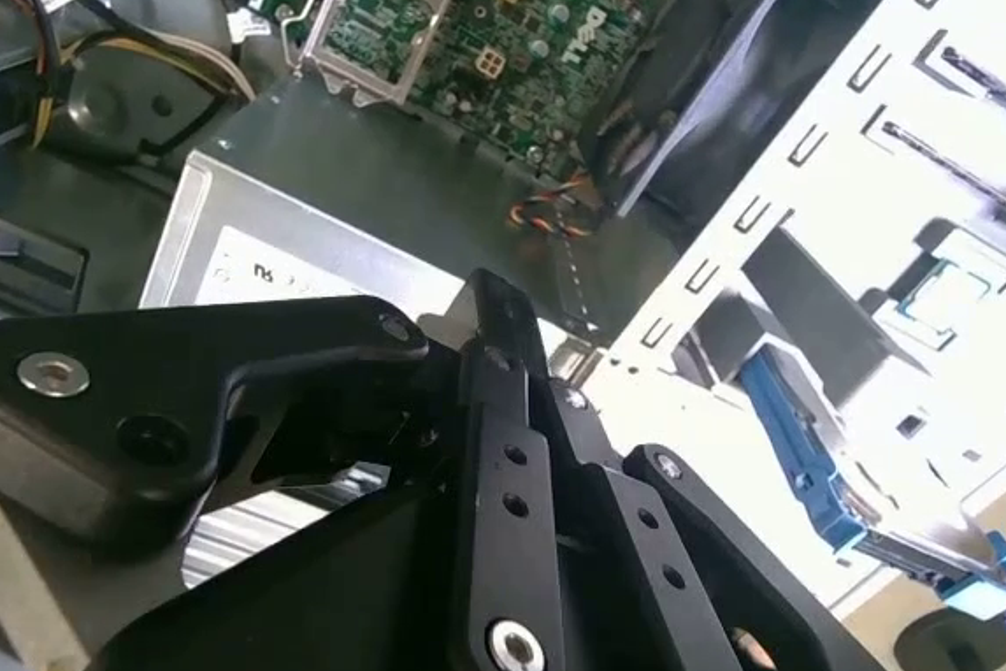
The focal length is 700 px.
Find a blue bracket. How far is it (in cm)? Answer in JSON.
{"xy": [808, 464], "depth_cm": 30.7}
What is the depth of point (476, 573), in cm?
6.8
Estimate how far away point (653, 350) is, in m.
0.216
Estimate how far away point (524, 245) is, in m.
0.277
